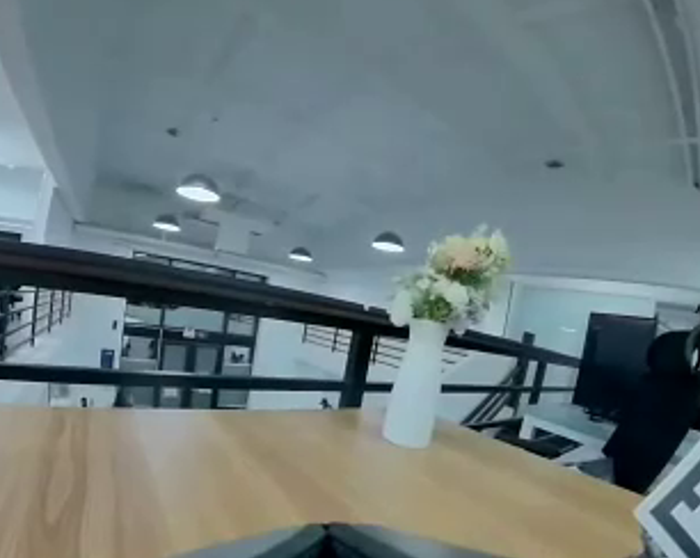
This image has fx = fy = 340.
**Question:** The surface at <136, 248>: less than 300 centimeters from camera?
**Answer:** no

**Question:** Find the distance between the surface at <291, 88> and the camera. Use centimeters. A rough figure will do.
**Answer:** 355 centimeters

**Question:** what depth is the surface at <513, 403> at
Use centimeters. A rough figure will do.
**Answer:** 406 centimeters

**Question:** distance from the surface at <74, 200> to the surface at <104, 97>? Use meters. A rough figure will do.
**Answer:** 1.92 meters

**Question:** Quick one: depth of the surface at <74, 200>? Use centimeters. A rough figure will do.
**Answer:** 427 centimeters

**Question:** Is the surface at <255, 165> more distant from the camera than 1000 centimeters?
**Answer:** no

